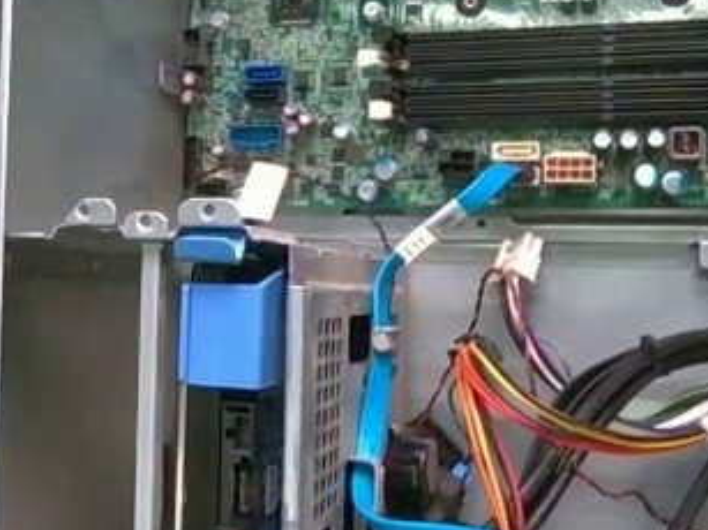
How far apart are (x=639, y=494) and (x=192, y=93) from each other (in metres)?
0.241

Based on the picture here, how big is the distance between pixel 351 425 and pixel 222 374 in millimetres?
74

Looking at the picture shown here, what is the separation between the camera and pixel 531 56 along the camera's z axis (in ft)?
1.156

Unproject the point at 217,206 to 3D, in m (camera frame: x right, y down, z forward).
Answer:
(-0.035, -0.015, 0.234)

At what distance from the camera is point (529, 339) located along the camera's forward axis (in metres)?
0.335

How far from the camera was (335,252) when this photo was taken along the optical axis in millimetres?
281

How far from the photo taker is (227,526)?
236 mm

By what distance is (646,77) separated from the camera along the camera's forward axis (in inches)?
13.42

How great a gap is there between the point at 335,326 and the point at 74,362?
0.103 meters

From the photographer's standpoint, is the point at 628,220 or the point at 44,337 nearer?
the point at 44,337

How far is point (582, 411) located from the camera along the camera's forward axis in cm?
30.7

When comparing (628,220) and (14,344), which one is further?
(628,220)

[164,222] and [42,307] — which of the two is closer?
[164,222]

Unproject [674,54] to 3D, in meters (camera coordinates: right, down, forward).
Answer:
(0.117, -0.077, 0.338)

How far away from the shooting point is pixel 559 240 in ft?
1.183

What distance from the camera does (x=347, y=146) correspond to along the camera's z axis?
37.6 centimetres

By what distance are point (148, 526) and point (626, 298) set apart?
204 mm

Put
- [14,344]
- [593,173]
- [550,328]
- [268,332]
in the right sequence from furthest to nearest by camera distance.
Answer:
[550,328] > [593,173] > [14,344] > [268,332]

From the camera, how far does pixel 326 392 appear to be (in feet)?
0.886

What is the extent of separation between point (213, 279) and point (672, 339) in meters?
0.151

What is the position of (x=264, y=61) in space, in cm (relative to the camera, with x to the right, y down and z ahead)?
(-3.8, -8.6, 38.6)

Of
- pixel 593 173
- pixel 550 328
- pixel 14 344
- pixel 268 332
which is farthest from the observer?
pixel 550 328

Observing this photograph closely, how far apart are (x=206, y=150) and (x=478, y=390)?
16.5 cm
